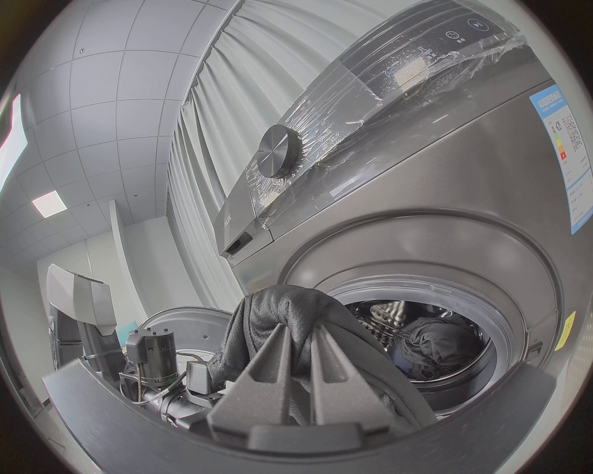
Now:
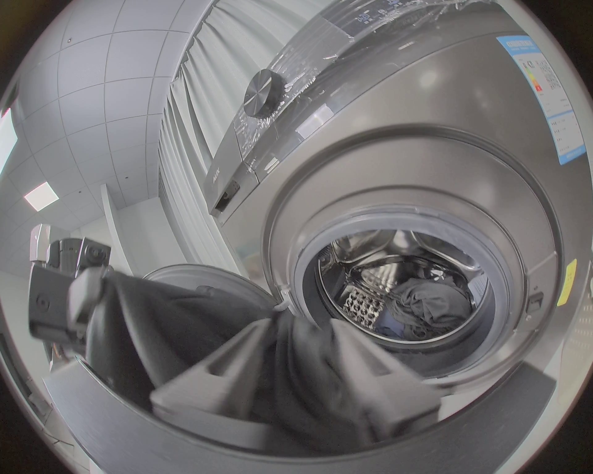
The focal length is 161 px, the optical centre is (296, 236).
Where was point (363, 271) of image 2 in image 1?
[372, 306]
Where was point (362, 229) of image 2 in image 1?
[377, 297]
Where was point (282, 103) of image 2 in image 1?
[299, 166]
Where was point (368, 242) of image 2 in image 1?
hidden
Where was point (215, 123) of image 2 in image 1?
[225, 152]
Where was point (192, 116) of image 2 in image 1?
[203, 144]
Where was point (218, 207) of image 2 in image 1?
[229, 251]
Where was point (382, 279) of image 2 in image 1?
[391, 313]
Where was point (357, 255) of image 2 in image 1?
hidden
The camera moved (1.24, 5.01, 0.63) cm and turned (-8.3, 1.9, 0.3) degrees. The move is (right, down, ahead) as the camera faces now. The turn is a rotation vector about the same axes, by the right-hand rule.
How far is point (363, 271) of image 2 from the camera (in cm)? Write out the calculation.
In image 1: (372, 306)
Lens distortion: too large to triangulate
Estimated depth ≈ 54.7 cm
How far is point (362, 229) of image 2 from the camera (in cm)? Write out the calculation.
In image 1: (377, 297)
Lens distortion: too large to triangulate
Estimated depth ≈ 16.2 cm
